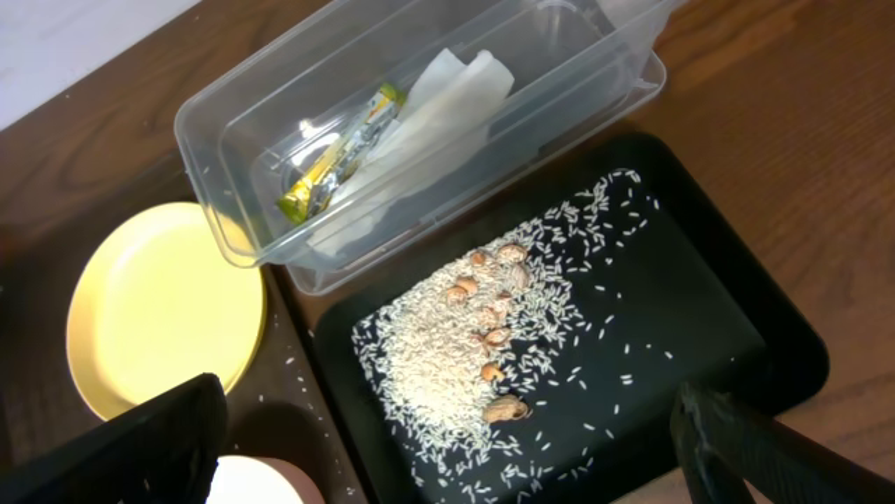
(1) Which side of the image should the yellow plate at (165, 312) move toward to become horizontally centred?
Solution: Right
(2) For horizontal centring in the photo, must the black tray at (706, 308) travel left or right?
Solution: Left
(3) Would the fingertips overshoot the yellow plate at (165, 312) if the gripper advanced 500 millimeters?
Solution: Yes
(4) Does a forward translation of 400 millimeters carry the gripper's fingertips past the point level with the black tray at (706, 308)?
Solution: Yes
